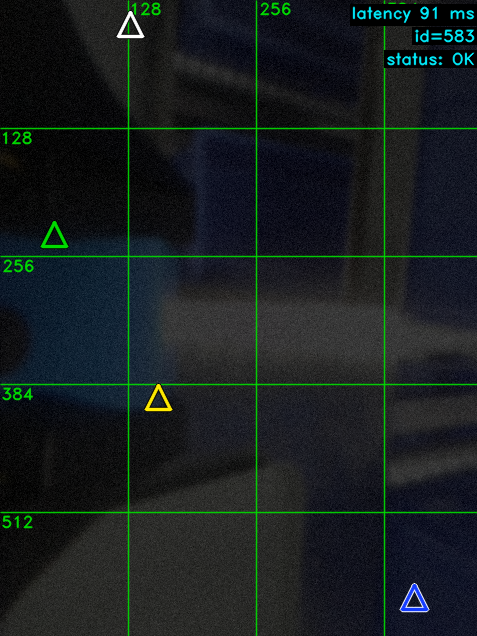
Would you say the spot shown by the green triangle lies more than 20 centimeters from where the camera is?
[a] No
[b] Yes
a
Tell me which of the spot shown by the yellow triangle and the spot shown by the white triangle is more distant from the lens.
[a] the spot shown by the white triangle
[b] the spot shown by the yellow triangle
a
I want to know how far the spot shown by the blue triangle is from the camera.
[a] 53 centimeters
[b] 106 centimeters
a
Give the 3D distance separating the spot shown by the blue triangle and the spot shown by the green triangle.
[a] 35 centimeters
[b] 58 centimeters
b
